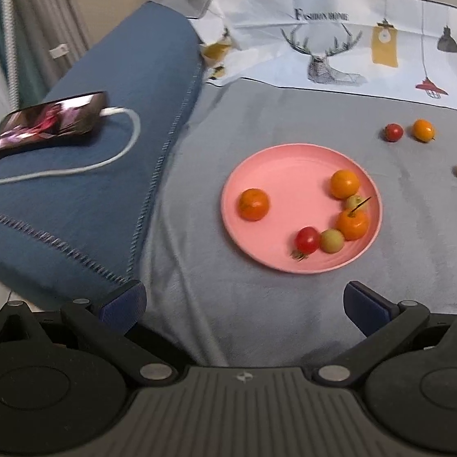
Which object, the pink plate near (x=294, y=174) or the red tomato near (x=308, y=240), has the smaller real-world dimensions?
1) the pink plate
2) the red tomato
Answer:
2) the red tomato
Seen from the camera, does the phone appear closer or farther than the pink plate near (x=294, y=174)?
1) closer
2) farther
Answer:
1) closer
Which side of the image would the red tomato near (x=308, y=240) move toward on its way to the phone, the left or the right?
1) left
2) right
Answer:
1) left
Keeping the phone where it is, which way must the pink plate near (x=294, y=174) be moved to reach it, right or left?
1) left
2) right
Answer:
1) left
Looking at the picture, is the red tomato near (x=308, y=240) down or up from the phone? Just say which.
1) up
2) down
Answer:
2) down
